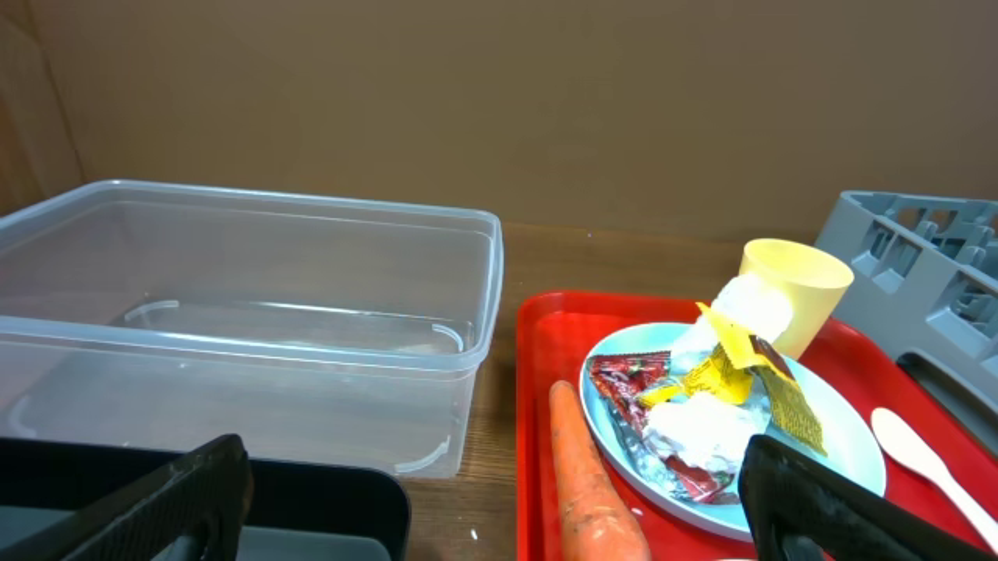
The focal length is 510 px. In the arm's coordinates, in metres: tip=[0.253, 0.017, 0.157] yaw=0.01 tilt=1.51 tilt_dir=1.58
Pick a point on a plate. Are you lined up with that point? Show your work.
Plate: at (853, 458)
Spot straight below the gripper: below the image
Error right in the image ≈ 0.229 m
Error up in the image ≈ 0.147 m
Image right, in the arm's axes = (cos(yaw), sin(yaw)) = (cos(0.01), sin(0.01)) = (1.000, 0.010)
Image up, in the arm's axes = (-sin(yaw), cos(yaw)) = (-0.010, 1.000)
Move = error right * image right + error up * image up = 0.229 * (1.000, 0.010) + 0.147 * (-0.010, 1.000) = (0.228, 0.149) m
Goal = tip + move = (0.253, 0.017) + (0.228, 0.149) = (0.481, 0.166) m
Distance to move = sqrt(0.228^2 + 0.149^2) = 0.272 m
Lined up (within 0.02 m)? 0.272 >= 0.02, so no
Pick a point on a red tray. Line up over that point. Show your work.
Red tray: at (566, 320)
Spot straight below the gripper: below the image
Error right in the image ≈ 0.072 m
Error up in the image ≈ 0.300 m
Image right, in the arm's axes = (cos(yaw), sin(yaw)) = (cos(0.01), sin(0.01)) = (1.000, 0.010)
Image up, in the arm's axes = (-sin(yaw), cos(yaw)) = (-0.010, 1.000)
Move = error right * image right + error up * image up = 0.072 * (1.000, 0.010) + 0.300 * (-0.010, 1.000) = (0.069, 0.301) m
Goal = tip + move = (0.253, 0.017) + (0.069, 0.301) = (0.322, 0.318) m
Distance to move = sqrt(0.069^2 + 0.301^2) = 0.309 m
Lined up before moving (within 0.02 m)? 0.309 >= 0.02, so no
